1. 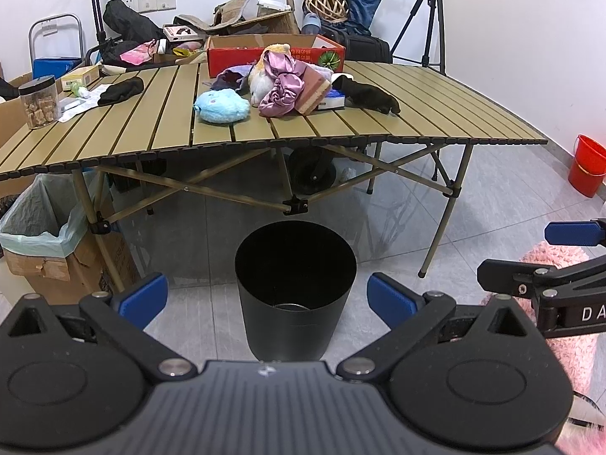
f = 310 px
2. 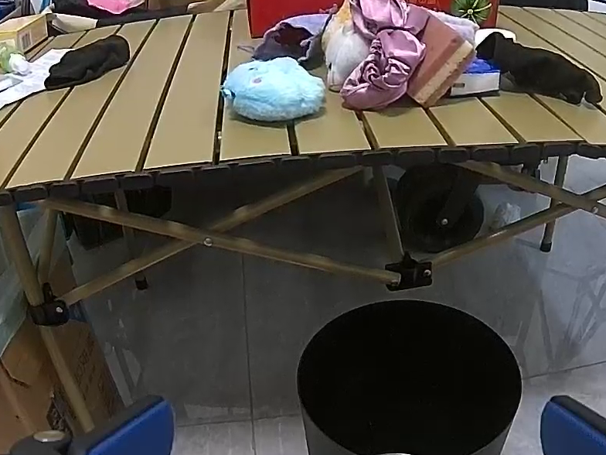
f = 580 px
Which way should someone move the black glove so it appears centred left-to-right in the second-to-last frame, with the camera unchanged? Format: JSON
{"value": "right"}
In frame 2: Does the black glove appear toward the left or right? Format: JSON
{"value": "left"}
